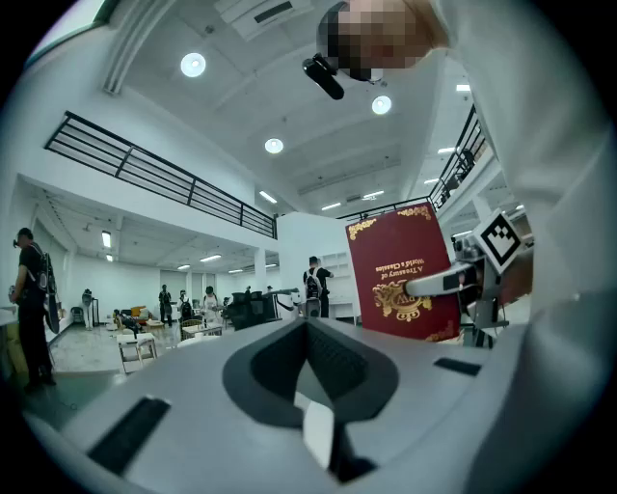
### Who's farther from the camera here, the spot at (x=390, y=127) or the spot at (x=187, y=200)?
The spot at (x=390, y=127).

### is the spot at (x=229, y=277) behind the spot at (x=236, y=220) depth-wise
Yes.

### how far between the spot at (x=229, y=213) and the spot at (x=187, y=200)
I get 1.16 metres.

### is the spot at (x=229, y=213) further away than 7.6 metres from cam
No.

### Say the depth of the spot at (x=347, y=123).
About 3.84 metres.

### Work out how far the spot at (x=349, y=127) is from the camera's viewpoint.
The spot at (x=349, y=127) sits about 4.04 metres away.

